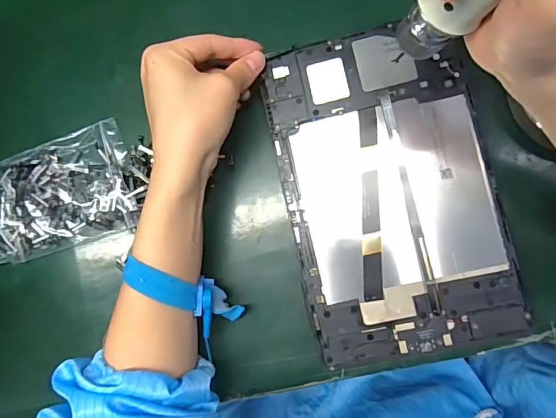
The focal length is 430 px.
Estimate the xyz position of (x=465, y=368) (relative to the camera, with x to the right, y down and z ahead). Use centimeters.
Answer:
(16.8, 14.3, 39.7)

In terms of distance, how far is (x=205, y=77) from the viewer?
28.6cm

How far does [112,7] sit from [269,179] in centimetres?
22.5

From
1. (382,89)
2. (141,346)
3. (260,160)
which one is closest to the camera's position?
(141,346)

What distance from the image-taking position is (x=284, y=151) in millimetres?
335

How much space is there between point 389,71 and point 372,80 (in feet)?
0.05

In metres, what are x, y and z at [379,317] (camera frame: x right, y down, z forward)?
(0.074, 0.079, 0.321)

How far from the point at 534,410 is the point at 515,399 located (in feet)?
0.07

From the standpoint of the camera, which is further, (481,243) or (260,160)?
(260,160)

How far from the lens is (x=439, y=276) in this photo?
31.6cm

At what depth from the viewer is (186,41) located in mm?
299

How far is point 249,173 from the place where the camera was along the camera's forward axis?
36.4cm

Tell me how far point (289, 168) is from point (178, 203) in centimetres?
9.4

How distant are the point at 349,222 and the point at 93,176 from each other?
0.22 meters

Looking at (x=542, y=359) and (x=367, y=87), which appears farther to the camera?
(x=542, y=359)

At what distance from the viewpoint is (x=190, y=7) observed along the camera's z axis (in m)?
0.38

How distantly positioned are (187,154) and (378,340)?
191 millimetres

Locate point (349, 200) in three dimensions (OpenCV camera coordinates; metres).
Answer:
(0.054, -0.006, 0.329)

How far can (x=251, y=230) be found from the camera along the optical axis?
363mm

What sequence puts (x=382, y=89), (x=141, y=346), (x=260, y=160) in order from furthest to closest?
(x=260, y=160), (x=382, y=89), (x=141, y=346)

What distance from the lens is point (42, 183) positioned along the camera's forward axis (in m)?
0.37

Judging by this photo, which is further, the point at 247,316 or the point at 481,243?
the point at 247,316

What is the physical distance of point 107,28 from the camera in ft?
1.29
